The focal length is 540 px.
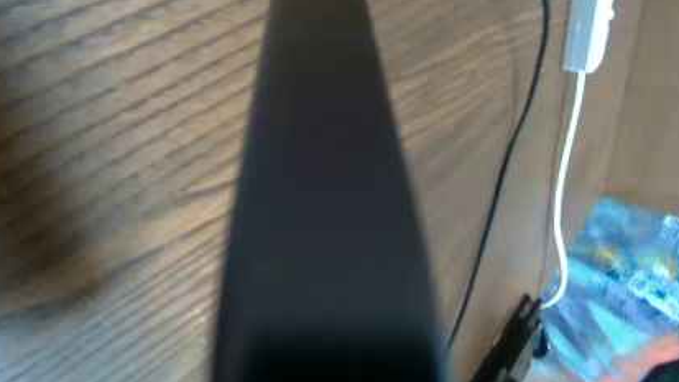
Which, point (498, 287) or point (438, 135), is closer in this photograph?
point (438, 135)

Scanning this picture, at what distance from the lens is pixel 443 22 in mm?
295

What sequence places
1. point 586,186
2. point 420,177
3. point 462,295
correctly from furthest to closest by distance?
1. point 586,186
2. point 462,295
3. point 420,177

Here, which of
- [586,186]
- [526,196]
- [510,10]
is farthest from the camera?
[586,186]

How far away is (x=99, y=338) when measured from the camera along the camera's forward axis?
168 mm

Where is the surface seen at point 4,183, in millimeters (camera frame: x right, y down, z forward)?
(-84, -2, 131)

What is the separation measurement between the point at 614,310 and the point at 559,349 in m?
0.172

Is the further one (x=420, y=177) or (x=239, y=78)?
(x=420, y=177)

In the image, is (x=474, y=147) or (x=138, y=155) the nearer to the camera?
(x=138, y=155)

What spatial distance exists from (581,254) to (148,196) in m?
1.051

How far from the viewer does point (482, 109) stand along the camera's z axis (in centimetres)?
38.0

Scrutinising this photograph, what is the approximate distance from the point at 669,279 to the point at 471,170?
79.9 cm

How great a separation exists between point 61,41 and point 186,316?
4.21 inches

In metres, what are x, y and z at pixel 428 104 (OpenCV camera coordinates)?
(0.051, -0.050, 0.308)

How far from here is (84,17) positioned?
0.441 ft

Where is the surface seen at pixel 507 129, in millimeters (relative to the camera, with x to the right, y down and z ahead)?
(137, -51, 437)

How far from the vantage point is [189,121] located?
0.172 metres

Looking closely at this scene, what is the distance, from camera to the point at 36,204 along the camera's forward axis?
139 mm

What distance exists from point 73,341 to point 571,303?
3.716 ft

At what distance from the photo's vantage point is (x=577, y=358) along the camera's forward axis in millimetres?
1179

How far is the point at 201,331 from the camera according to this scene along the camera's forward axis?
20.4 cm

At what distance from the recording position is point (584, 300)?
3.634 feet

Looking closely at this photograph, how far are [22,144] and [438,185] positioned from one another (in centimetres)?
26.2
